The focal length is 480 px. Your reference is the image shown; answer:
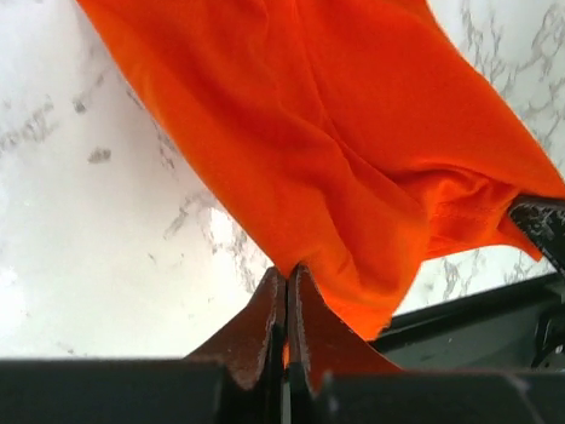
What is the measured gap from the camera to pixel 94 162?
0.24m

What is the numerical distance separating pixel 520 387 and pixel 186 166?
238 mm

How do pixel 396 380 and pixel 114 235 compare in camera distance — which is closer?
pixel 396 380

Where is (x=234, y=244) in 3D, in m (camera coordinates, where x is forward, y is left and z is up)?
(0.282, 0.029, -0.019)

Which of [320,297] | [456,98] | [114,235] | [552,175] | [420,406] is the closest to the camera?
[420,406]

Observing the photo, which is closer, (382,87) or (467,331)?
(382,87)

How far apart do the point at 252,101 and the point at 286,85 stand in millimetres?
33

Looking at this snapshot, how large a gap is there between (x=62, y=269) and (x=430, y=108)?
0.20 m

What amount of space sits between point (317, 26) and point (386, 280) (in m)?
0.14

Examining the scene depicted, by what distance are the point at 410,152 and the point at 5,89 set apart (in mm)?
189

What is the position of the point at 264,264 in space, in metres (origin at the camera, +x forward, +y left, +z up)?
(0.295, 0.011, -0.033)

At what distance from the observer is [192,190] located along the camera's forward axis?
263 mm

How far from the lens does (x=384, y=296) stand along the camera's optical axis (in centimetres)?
19.0

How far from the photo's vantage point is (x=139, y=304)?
0.27 meters

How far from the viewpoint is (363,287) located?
7.29 inches

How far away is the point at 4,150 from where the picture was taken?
22.1 centimetres

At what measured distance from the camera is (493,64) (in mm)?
321

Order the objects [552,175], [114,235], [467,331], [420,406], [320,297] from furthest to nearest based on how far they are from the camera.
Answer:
1. [467,331]
2. [114,235]
3. [552,175]
4. [320,297]
5. [420,406]

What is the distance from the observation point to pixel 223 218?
27.5 cm

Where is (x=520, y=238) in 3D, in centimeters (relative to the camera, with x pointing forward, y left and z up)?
(22.8, -11.6, -1.3)

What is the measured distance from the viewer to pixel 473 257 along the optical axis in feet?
1.21

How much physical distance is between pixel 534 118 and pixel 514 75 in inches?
1.61

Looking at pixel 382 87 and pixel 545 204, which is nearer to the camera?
pixel 545 204
